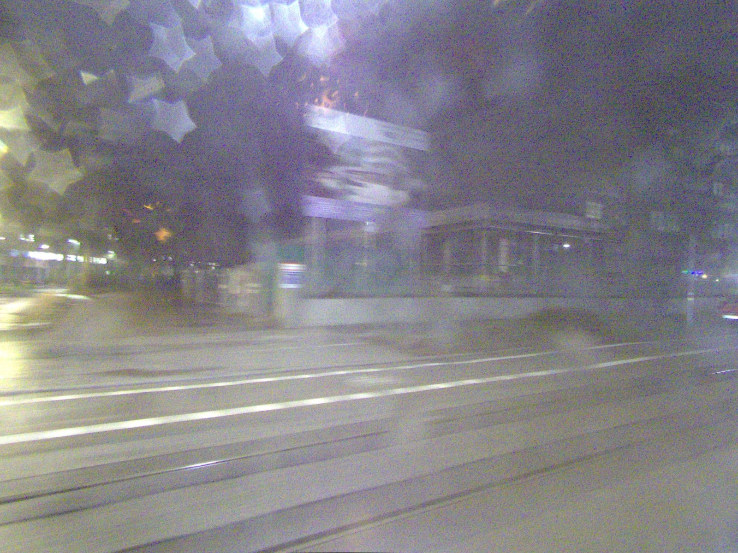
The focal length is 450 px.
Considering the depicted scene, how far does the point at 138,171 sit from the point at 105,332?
1197 inches

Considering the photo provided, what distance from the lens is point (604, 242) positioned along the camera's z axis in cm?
3587

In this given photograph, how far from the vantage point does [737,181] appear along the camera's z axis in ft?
78.0

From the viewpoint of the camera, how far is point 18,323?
34.8 ft

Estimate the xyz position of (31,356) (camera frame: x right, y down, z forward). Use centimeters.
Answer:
(-618, 141, 800)

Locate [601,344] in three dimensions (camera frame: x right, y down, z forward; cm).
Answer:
(576, 163, 1157)

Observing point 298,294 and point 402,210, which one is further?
point 402,210

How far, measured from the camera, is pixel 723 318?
20373mm

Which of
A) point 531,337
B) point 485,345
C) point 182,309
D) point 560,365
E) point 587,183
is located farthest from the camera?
point 182,309

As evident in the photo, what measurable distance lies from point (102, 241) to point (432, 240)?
29.3 meters

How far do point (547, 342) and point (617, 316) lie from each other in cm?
480

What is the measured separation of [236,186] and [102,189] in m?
10.9

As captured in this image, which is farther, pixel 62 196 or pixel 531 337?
pixel 62 196

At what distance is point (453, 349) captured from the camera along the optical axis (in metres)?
10.9

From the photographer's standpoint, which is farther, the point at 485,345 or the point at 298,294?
the point at 298,294

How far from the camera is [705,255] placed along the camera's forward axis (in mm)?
45159

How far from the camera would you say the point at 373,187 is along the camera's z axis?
1598 centimetres

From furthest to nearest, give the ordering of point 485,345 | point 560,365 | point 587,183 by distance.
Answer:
point 587,183 → point 485,345 → point 560,365

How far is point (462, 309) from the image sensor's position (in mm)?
17531

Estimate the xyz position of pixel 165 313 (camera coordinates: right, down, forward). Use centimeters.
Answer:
(-735, 129, 1601)

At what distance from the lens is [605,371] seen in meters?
7.91

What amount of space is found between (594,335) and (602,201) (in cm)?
2559

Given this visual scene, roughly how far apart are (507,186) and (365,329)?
20.6m
